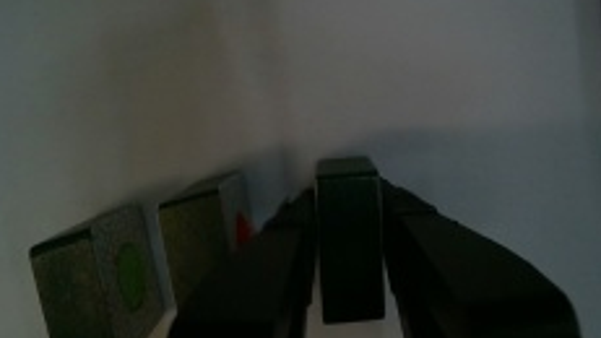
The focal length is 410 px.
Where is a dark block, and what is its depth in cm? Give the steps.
Location: (347, 191)
Endpoints: (321, 241), (381, 238)
Span in the image = √((381 − 321)² + (241 − 238)²) = 60 px
True span ≈ 1.8 cm
Distance from the camera = focal length × true span / span in the image = 410 × 1.8 / 60 = 12.3 cm
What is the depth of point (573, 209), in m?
0.160
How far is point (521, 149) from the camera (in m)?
0.158
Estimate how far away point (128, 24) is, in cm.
15.6
